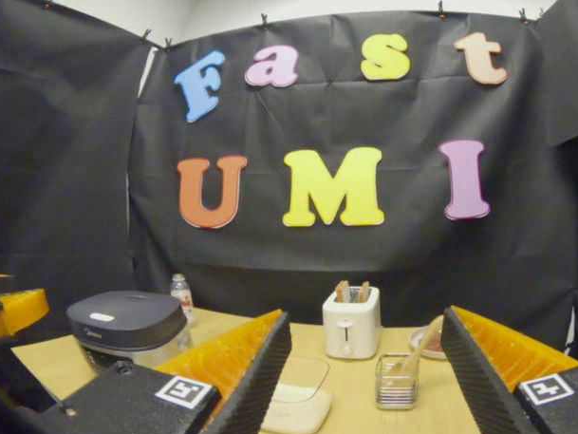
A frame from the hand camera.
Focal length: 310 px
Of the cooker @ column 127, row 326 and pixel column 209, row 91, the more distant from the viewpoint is pixel column 209, row 91.
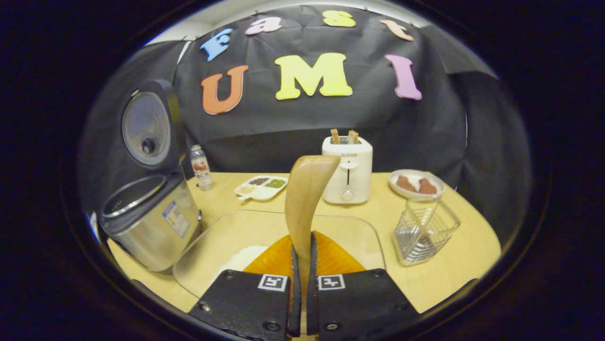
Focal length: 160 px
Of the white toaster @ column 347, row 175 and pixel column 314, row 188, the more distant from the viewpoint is the white toaster @ column 347, row 175.
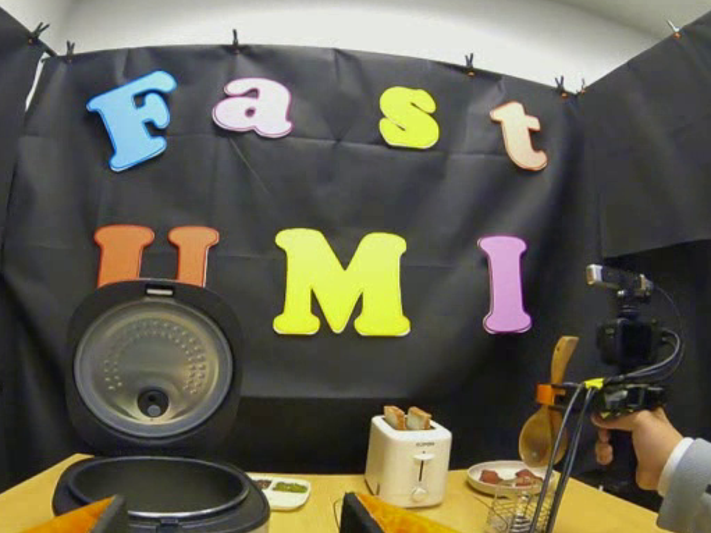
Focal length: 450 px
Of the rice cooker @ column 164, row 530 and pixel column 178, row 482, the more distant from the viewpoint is pixel column 178, row 482.
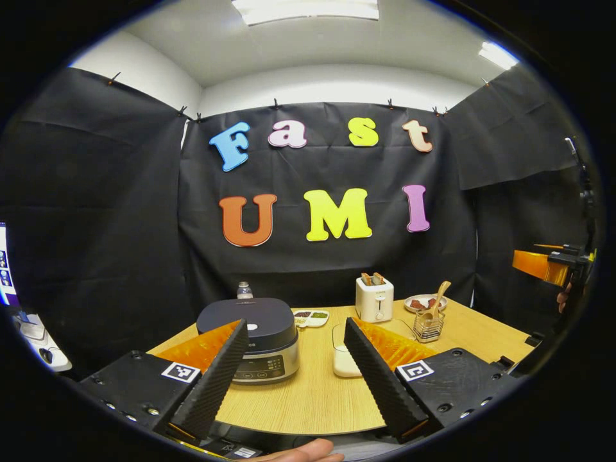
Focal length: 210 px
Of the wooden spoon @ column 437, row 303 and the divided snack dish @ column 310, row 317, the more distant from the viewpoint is the divided snack dish.
